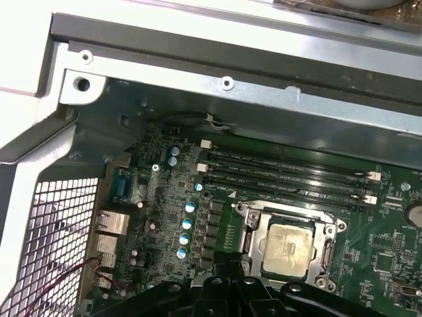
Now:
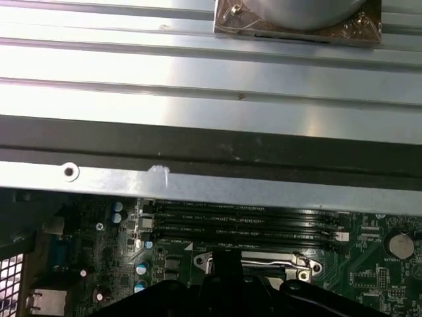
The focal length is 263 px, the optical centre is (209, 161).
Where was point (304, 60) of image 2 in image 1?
[353, 39]
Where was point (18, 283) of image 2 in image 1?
[93, 202]
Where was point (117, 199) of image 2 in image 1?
[172, 145]
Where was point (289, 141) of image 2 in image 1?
[391, 79]
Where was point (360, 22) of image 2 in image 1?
[414, 7]
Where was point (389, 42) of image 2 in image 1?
out of view
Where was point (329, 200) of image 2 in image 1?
[414, 127]
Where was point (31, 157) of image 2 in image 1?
[198, 69]
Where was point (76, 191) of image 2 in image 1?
[229, 98]
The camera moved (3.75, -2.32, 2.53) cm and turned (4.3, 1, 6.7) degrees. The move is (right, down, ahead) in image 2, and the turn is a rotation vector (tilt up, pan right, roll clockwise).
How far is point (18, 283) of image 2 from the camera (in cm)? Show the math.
In image 1: (93, 202)
Lens distortion: small
Without the rotation = (93, 202) rotated by (-4.3, -1, -6.7) degrees = (92, 237)
Parallax in x = 92 - 18 = 74 px
Pixels from centre = 92 - 209 = -117 px
Depth = (focal length * move right - pixels from centre * move ahead) / parallax = (263 * 3.75 - (-117) * 2.53) / 74 = (986.25 - (-296.01)) / 74 = 1282.26 / 74 = 17.3 cm
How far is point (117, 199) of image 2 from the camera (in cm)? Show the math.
In image 1: (172, 145)
Lens distortion: small
Without the rotation = (172, 145) rotated by (-4.3, -1, -6.7) degrees = (167, 169)
Parallax in x = 167 - 117 = 50 px
Pixels from centre = 167 - 209 = -42 px
Depth = (focal length * move right - pixels from centre * move ahead) / parallax = (263 * 3.75 - (-42) * 2.53) / 50 = (986.25 - (-106.26)) / 50 = 1092.51 / 50 = 21.9 cm
